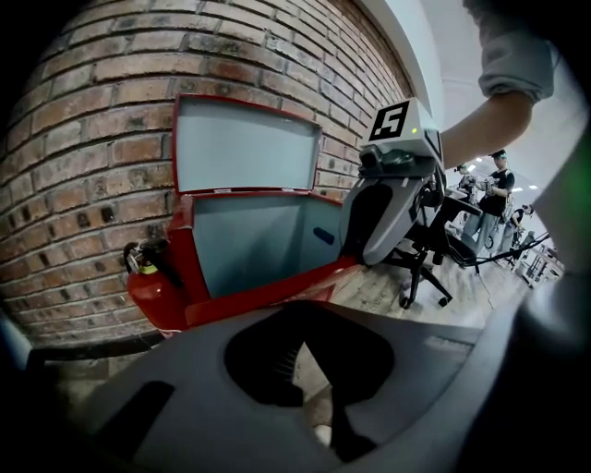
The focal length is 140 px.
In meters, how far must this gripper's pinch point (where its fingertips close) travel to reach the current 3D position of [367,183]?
0.160

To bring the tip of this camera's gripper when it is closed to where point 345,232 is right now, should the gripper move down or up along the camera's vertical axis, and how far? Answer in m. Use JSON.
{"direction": "up", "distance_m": 0.057}

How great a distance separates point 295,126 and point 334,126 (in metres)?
0.170

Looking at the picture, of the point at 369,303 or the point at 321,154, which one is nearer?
the point at 321,154

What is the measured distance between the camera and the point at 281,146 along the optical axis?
328mm

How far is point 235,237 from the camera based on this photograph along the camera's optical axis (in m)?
0.341

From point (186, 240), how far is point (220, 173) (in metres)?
0.215

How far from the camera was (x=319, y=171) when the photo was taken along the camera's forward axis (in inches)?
17.74

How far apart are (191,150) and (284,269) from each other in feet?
1.502

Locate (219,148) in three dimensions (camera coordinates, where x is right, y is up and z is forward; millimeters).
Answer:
(-169, 187, 248)

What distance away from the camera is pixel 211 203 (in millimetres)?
270

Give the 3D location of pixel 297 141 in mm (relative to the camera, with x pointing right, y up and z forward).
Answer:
(-1, 263, 348)

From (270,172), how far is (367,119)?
1.765ft

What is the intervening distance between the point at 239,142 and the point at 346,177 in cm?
45.2

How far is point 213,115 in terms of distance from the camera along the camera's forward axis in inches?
8.14

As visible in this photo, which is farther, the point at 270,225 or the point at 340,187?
the point at 340,187

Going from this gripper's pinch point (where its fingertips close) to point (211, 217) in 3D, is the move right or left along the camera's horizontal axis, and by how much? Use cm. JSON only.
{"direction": "left", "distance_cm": 20.2}

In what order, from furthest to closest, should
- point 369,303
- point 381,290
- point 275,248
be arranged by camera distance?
1. point 381,290
2. point 369,303
3. point 275,248

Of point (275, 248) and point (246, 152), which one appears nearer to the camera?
point (246, 152)

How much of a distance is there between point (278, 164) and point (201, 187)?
0.194 meters

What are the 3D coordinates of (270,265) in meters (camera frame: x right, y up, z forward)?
(-0.095, -0.104, 0.460)

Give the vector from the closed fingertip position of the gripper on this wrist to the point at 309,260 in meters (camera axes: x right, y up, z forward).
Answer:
(0.034, -0.038, 0.375)

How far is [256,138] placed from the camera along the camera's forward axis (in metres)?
0.284

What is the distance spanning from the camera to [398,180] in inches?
5.13

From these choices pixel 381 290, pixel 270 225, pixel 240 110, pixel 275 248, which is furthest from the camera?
pixel 381 290

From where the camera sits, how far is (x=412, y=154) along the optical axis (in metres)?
0.113

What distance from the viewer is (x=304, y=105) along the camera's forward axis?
30.7 centimetres
